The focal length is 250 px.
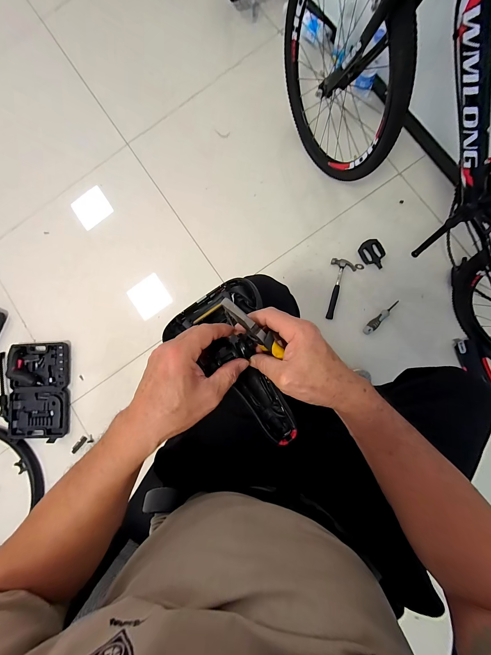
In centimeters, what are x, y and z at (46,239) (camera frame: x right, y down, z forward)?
(-85.2, -37.9, 107.9)

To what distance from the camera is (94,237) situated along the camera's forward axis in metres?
1.076

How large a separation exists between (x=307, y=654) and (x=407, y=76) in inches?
37.05

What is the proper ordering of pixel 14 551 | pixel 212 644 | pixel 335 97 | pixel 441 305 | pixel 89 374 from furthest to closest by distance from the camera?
pixel 89 374 > pixel 441 305 > pixel 335 97 > pixel 14 551 > pixel 212 644

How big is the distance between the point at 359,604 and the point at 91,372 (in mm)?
1101

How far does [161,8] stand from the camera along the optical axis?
3.507ft

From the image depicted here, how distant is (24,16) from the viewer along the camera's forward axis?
3.708 ft

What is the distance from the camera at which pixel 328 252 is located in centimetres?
96.4

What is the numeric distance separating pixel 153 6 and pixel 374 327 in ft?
5.269

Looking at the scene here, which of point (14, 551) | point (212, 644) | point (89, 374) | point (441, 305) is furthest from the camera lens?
point (89, 374)

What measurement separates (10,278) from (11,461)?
0.764 metres

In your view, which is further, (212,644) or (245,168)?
(245,168)

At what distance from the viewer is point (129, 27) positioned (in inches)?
42.91

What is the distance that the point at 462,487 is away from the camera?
0.237 metres

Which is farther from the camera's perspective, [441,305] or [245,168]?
[245,168]

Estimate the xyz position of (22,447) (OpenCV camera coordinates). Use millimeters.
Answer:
(-899, 482, 1004)

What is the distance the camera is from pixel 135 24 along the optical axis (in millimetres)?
1087

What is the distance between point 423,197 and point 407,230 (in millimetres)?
137

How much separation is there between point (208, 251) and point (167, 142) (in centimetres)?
50.2

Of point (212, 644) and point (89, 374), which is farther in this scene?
point (89, 374)

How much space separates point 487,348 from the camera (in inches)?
34.61

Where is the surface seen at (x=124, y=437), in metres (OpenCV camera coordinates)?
(-0.118, 0.107, 0.244)

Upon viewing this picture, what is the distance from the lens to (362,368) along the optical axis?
35.37 inches
